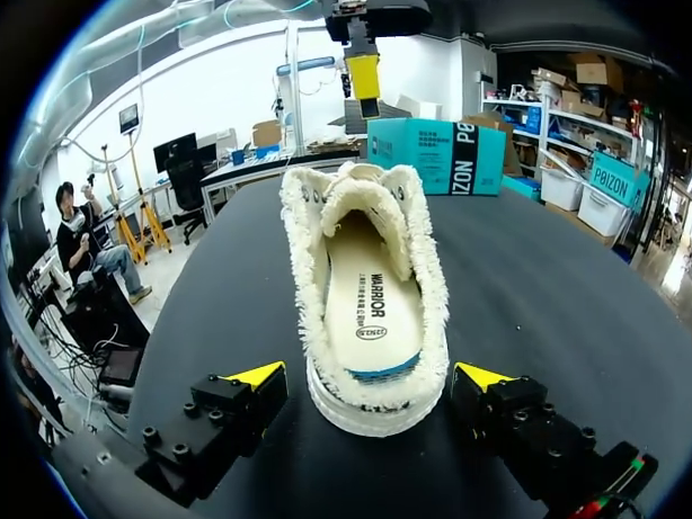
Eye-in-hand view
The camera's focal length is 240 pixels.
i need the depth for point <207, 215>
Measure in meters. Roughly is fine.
1.2 meters
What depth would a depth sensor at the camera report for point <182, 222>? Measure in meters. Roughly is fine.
2.9 meters
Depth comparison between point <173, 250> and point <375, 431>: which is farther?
point <173, 250>
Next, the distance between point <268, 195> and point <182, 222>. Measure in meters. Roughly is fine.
3.4 meters
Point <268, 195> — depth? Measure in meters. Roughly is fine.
0.5 meters
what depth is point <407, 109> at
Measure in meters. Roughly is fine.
2.8 meters
